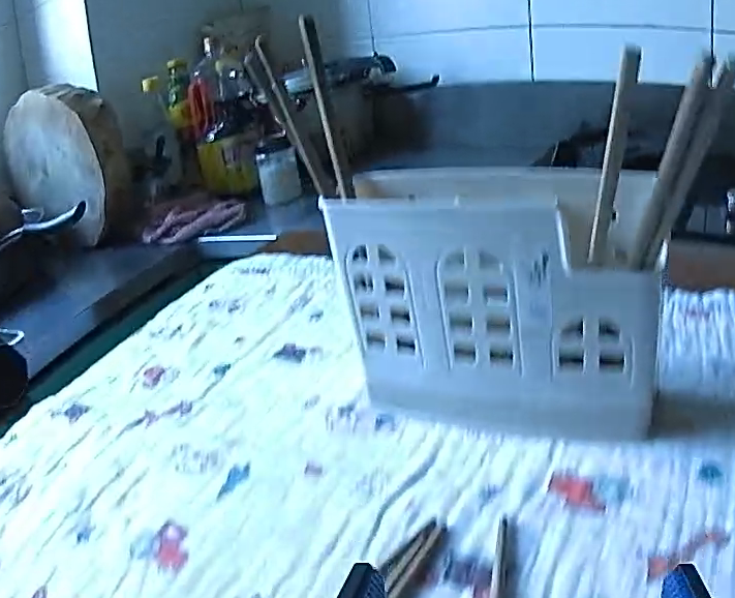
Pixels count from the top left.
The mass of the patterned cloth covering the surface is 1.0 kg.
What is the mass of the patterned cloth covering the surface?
The mass of the patterned cloth is 1.0 kg.
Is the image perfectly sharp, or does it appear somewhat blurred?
The image appears somewhat blurred, with soft detail throughout.
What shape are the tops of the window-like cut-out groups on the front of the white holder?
The tops of the cut-out groups are arched.
Can you measure the white utensil caddy located at (511, 326) to the round chopping block located at (56, 160), in m? Return JSON.
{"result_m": 0.915}
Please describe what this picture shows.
The picture shows a white plastic holder with wooden sticks standing in it on a patterned white cloth, with more sticks lying in the foreground and bottles, a jar and a round wooden block on a kitchen counter behind.
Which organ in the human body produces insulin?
The pancreas produces insulin.
which of point (186, 318) and the round chopping block located at (56, 160) does the camera see from farther away
Return JSON.
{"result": "round chopping block located at (56, 160)"}
